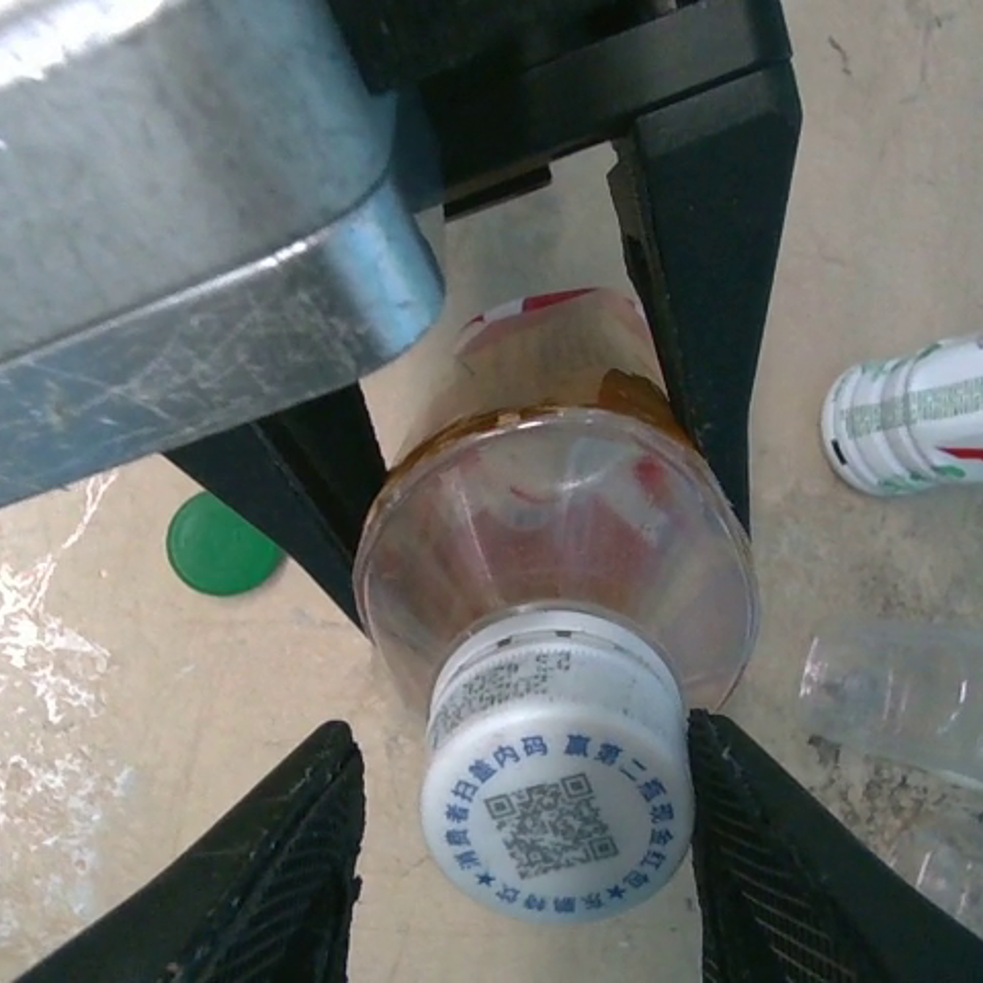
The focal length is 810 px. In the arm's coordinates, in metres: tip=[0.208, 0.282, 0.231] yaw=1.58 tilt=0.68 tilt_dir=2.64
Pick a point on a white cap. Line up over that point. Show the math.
White cap: at (560, 795)
Spot straight below the gripper: (524, 760)
Gap right in the image ~ 0.000 m
Gap up in the image ~ -0.002 m
Image right, in the arm's axes = (cos(yaw), sin(yaw)) = (cos(1.58), sin(1.58)) = (-0.009, 1.000)
Image up, in the arm's axes = (-sin(yaw), cos(yaw)) = (-1.000, -0.009)
Move = gap right * image right + gap up * image up = 0.000 * (-0.009, 1.000) + (-0.002) * (-1.000, -0.009) = (0.002, 0.000) m
Target = tip + move = (0.208, 0.282) + (0.002, 0.000) = (0.210, 0.282) m
Distance to move = sqrt(0.002**2 + 0.000**2) = 0.002 m
Lined up already (within 0.02 m)? 0.002 < 0.02, so yes
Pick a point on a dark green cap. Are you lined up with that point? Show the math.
Dark green cap: at (226, 543)
Spot straight below the gripper: (524, 760)
Gap right in the image ~ -0.031 m
Gap up in the image ~ 0.032 m
Image right, in the arm's axes = (cos(yaw), sin(yaw)) = (cos(1.58), sin(1.58)) = (-0.009, 1.000)
Image up, in the arm's axes = (-sin(yaw), cos(yaw)) = (-1.000, -0.009)
Move = gap right * image right + gap up * image up = -0.031 * (-0.009, 1.000) + 0.032 * (-1.000, -0.009) = (-0.032, -0.031) m
Target = tip + move = (0.208, 0.282) + (-0.032, -0.031) = (0.176, 0.251) m
Distance to move = sqrt((-0.032)**2 + (-0.031)**2) = 0.045 m
Lined up (within 0.02 m)? 0.045 >= 0.02, so no
